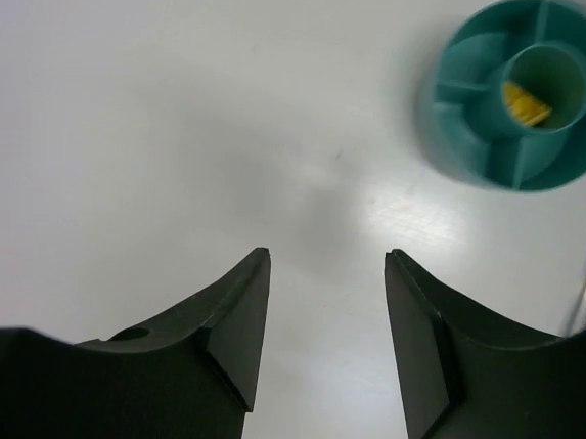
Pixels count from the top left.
- What's the sideways correction so the jaws line up with the yellow lego at 528,111? Tell me briefly.
- 16.9 cm to the right, more or less.
- how much further does the gripper need to advance to be level with the yellow lego at 528,111
Tell me briefly.
- Roughly 19.5 cm ahead of the tips.
